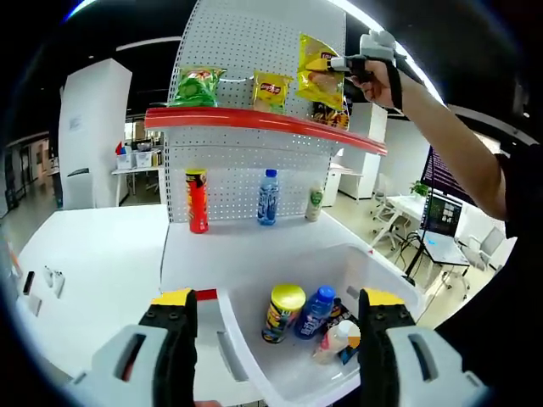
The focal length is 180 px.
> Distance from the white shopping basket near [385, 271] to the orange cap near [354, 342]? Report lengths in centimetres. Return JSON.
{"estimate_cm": 21.6}
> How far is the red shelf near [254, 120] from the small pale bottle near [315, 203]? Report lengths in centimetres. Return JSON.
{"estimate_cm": 48.9}
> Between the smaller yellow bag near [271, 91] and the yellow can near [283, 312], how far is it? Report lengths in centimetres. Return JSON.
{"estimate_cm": 58.6}
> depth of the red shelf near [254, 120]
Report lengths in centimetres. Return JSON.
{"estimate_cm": 32.2}
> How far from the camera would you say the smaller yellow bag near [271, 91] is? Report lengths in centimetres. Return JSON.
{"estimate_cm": 47.3}
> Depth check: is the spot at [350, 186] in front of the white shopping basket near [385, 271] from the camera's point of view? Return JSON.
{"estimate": false}
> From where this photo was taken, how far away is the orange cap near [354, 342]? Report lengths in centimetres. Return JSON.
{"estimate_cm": 34.9}
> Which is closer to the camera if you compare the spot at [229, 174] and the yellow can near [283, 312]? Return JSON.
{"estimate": "yellow can near [283, 312]"}
